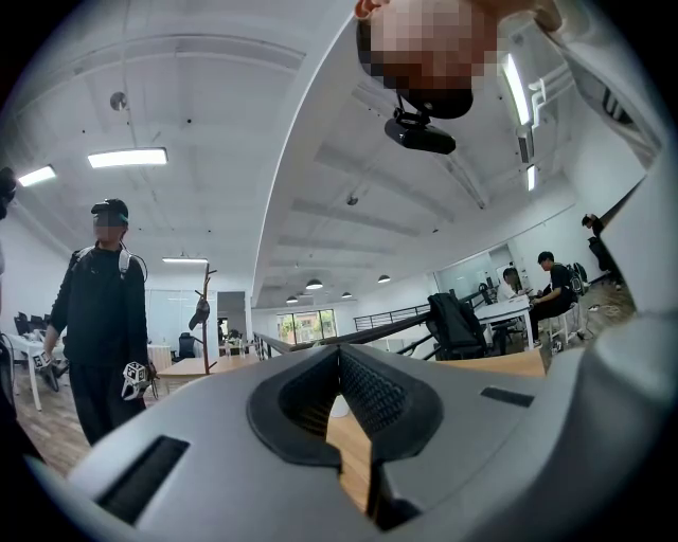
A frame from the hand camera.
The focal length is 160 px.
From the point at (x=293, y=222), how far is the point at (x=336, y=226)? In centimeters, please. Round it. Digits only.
106
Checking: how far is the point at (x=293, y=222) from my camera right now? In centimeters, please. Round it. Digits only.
353
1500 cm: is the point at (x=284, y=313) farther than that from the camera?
No.
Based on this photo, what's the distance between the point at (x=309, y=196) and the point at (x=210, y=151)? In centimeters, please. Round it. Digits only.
187
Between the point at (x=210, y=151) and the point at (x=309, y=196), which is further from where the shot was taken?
point at (x=309, y=196)
